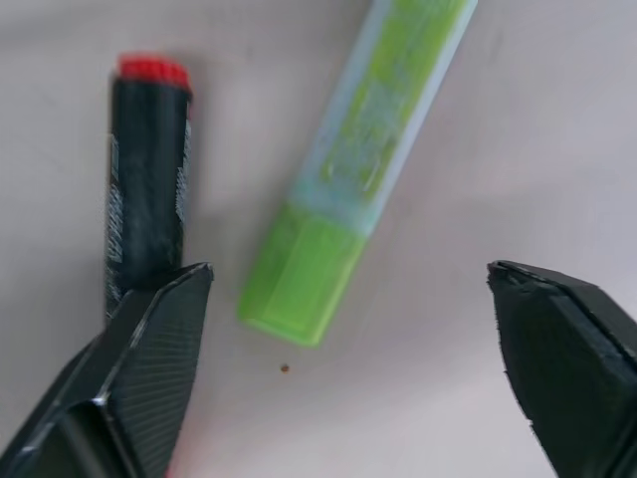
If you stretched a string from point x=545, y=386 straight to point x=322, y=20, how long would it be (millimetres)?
102 millimeters
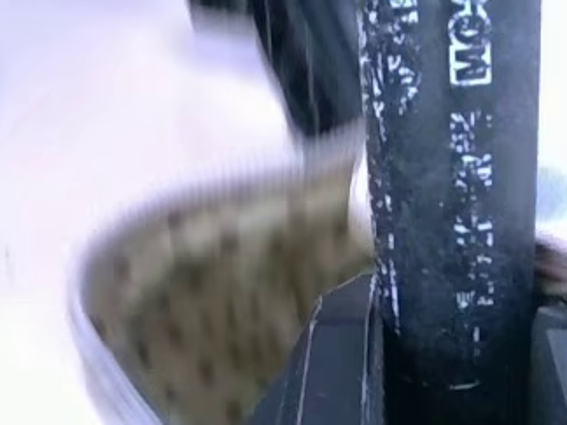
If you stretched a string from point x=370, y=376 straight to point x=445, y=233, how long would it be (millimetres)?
17 millimeters
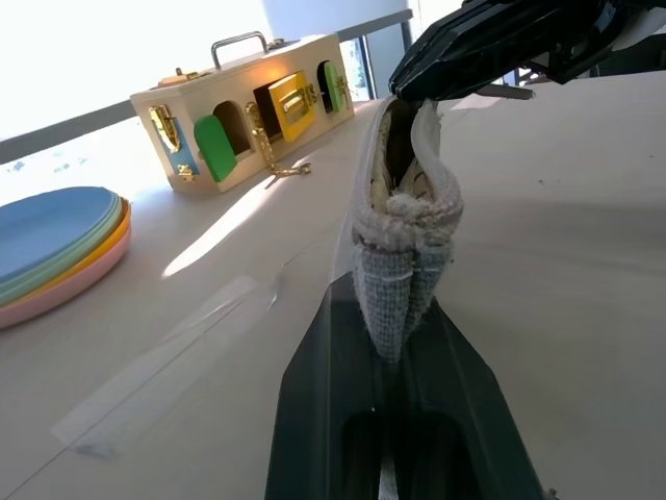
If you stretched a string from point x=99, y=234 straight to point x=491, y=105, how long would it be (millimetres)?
493 millimeters
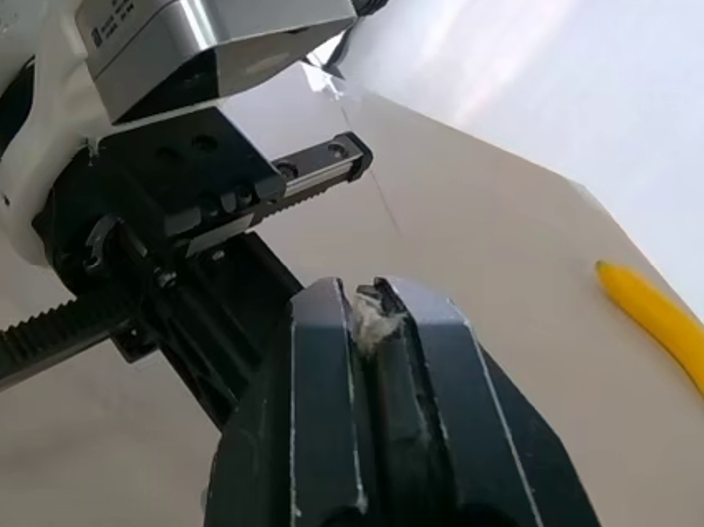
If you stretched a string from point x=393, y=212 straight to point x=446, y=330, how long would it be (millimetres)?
431 millimeters
